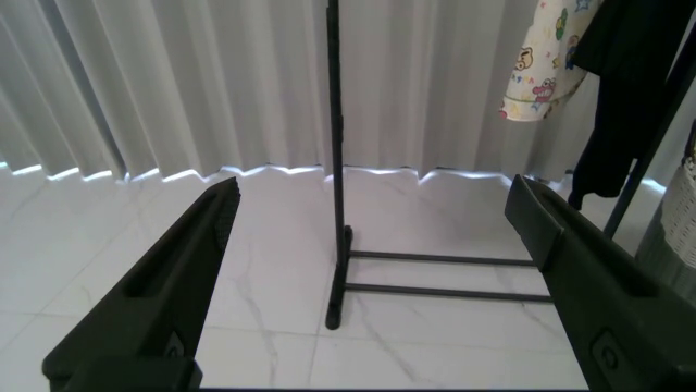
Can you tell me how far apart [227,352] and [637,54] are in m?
1.067

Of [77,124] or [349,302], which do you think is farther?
[77,124]

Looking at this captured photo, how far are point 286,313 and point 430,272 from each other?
1.497 feet

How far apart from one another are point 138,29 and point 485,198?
148.3 centimetres

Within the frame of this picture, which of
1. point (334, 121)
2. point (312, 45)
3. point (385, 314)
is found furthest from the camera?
point (312, 45)

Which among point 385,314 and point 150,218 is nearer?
point 385,314

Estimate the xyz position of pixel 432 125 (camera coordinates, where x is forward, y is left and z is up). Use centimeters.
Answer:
(148.0, -36.3, 30.8)

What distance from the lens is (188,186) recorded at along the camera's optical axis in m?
1.510

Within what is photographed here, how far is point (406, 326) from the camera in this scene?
3.124ft

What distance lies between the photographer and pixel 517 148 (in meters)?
1.475

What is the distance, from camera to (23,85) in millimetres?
1394

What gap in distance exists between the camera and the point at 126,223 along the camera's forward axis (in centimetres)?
130.8

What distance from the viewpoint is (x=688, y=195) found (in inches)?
26.77

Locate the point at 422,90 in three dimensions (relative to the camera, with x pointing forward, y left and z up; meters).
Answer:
(1.386, -0.302, 0.426)

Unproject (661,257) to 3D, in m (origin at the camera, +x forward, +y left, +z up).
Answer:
(0.779, -0.704, -0.129)

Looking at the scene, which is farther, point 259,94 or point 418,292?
point 259,94

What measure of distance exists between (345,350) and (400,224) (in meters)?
0.543

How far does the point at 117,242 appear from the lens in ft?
4.014

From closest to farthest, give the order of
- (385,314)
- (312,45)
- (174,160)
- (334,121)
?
(334,121), (385,314), (312,45), (174,160)

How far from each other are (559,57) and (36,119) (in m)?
1.895

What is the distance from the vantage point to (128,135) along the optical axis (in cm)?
150.6

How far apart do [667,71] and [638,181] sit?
0.262 meters

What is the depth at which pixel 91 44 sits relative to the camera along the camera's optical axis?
129.8 cm
